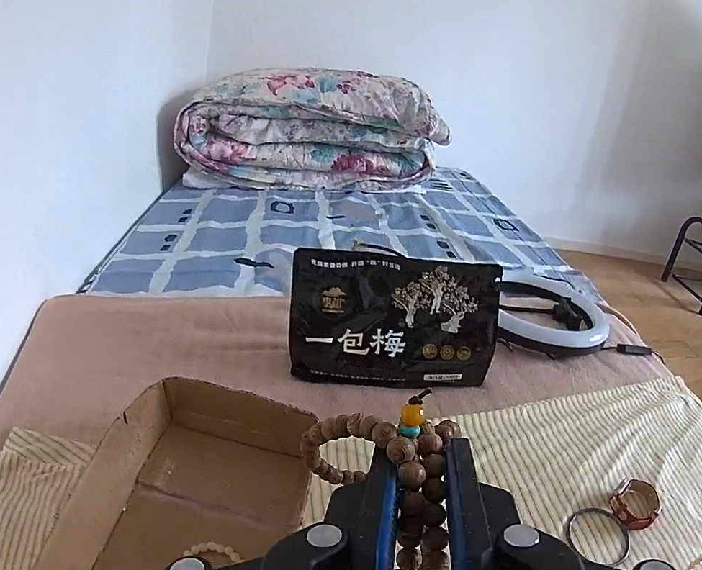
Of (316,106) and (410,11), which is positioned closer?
(316,106)

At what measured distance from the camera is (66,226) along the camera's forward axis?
63.2 cm

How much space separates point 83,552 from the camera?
0.829 feet

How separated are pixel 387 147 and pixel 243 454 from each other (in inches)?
38.48

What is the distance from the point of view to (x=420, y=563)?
93 mm

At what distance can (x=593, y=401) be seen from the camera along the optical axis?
50.0cm

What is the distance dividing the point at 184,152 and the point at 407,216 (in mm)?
610

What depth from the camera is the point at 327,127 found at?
3.753 ft

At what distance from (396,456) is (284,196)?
1086 mm

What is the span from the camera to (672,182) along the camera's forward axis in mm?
1774

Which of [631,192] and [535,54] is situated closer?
[535,54]

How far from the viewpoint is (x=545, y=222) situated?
1.86 meters

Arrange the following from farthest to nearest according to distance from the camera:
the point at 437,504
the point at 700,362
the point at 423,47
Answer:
the point at 423,47 > the point at 700,362 > the point at 437,504

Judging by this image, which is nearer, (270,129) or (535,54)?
(270,129)

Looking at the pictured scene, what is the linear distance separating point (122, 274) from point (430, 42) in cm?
133.0

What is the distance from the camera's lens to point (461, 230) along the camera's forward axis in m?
1.04

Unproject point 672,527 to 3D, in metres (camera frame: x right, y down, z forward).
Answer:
(0.328, 0.248, 0.318)

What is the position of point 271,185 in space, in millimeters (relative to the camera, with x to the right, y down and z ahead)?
(-222, -273, 1184)

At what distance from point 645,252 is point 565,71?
3.563 feet

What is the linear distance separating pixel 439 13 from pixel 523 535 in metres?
1.72

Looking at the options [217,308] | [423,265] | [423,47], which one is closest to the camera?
[423,265]

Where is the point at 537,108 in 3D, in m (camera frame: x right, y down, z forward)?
(0.728, -0.747, 1.603)

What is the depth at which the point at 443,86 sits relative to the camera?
5.068 ft
